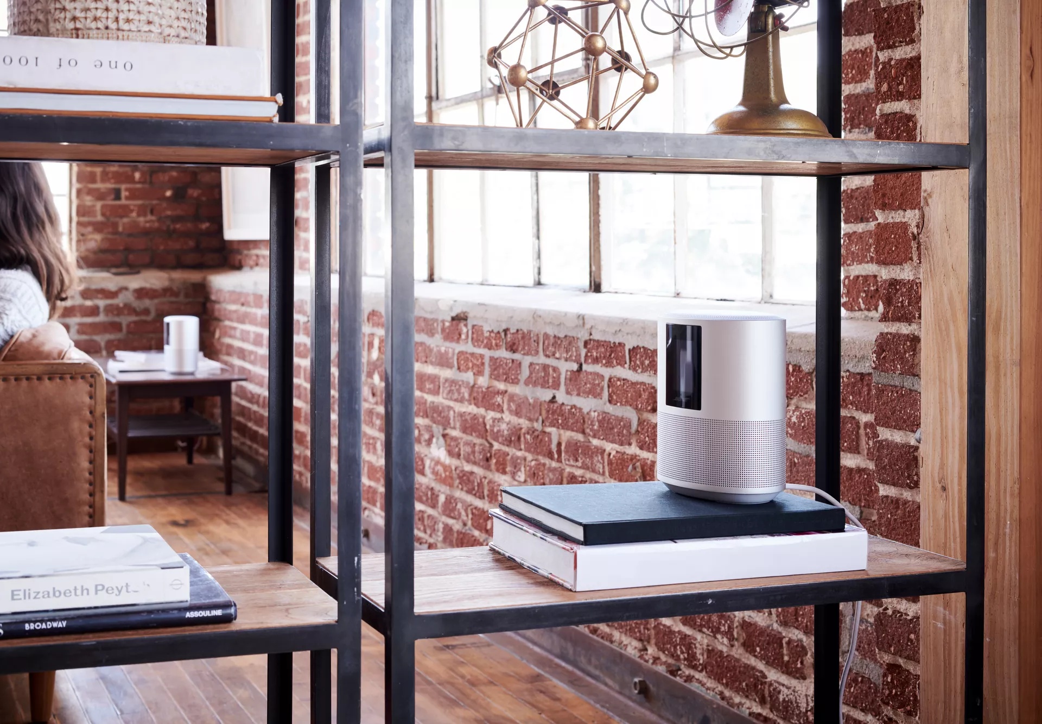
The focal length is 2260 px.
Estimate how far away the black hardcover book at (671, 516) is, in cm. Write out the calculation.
Endpoints: (521, 516), (833, 506)
Real size ~ 34.9 cm
Size in the image = sqrt((833 - 521)**2 + (516 - 506)**2) = 312 px
Distance = focal length * real size / size in the image = 2260 * 34.9 / 312 = 252.8 cm
